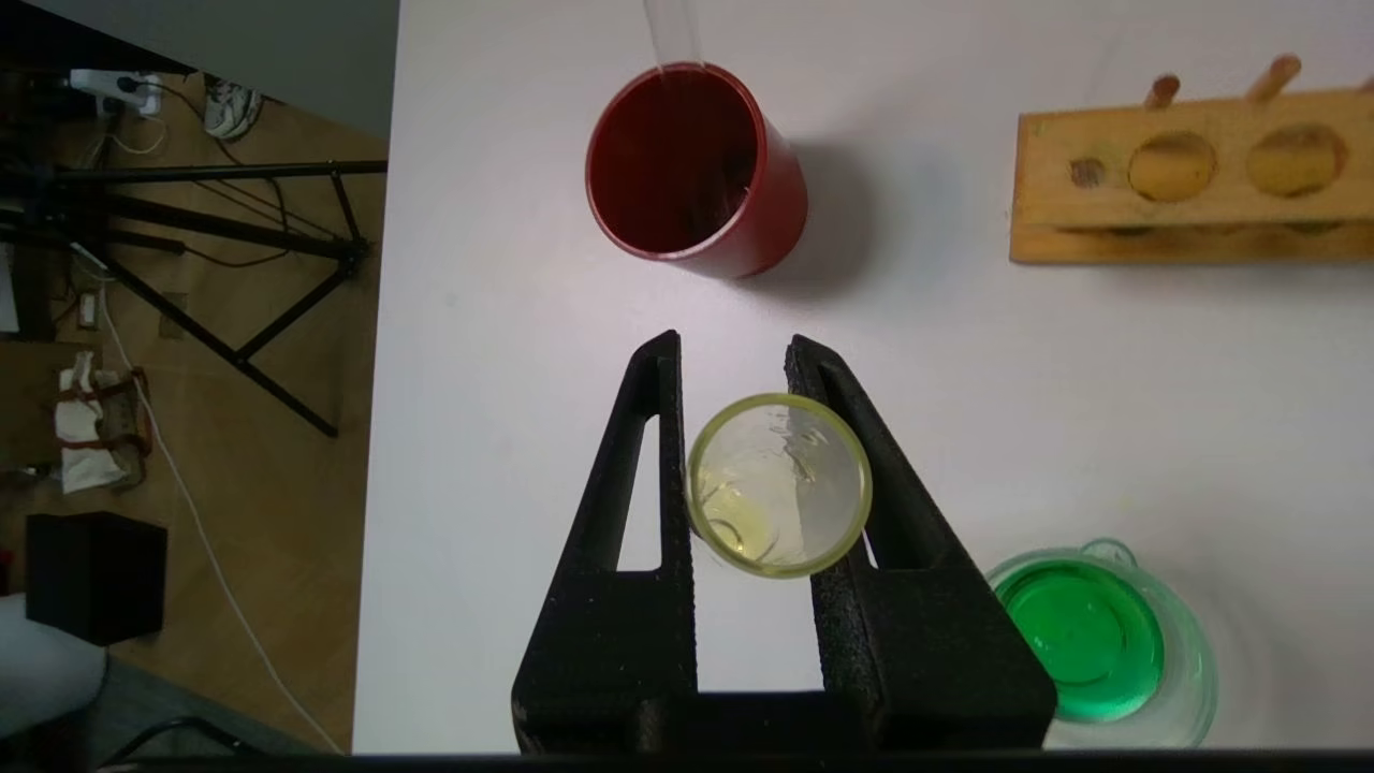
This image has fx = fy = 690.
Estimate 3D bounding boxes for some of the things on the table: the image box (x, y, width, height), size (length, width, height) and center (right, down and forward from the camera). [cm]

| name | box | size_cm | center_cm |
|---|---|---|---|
| red plastic cup | [586, 62, 222, 216] | [8.2, 8.0, 9.4] | [1.2, -9.3, 32.7] |

